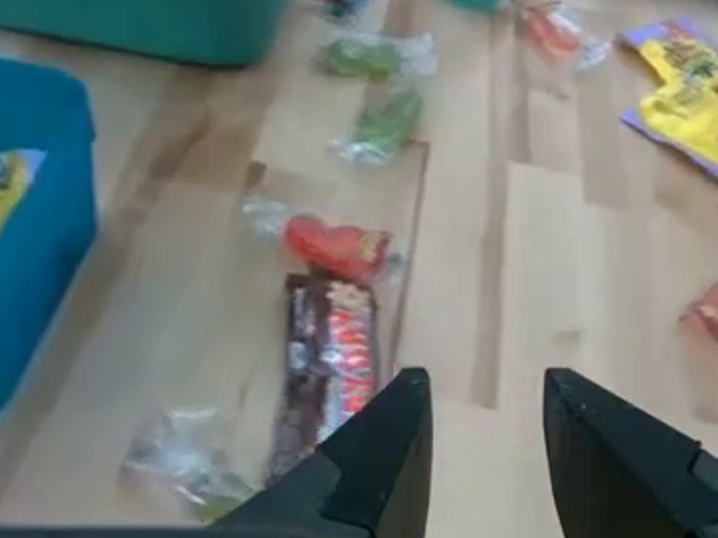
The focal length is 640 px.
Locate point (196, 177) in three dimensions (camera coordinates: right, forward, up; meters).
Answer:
(-0.076, 0.316, 0.044)

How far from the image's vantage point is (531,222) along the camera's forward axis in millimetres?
323

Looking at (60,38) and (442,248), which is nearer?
(442,248)

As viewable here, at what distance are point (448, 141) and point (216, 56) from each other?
0.436 ft

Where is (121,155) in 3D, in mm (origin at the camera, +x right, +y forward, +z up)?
(-112, 319, 54)

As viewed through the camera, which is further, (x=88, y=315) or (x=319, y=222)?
(x=319, y=222)

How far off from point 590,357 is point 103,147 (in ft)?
0.814

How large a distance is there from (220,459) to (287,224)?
0.114 m

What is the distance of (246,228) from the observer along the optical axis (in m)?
0.300

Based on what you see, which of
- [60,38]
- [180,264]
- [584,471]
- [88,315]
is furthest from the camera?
[60,38]

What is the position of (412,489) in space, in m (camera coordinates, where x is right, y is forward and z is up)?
(0.007, 0.077, -0.027)

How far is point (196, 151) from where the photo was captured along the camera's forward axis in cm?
32.7

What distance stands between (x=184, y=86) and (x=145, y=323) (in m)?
0.152

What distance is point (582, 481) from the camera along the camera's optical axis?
0.082 meters

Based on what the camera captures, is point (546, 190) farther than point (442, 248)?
Yes

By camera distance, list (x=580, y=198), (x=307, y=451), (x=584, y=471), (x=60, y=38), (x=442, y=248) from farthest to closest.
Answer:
(x=60, y=38)
(x=580, y=198)
(x=442, y=248)
(x=307, y=451)
(x=584, y=471)

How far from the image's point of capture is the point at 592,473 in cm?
7.8

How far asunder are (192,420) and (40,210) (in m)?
0.089

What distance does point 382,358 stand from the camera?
26.5 centimetres

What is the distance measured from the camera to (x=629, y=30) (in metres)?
0.457

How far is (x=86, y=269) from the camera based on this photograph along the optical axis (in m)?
0.277

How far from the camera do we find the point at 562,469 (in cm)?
9.0

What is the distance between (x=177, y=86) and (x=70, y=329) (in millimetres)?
156
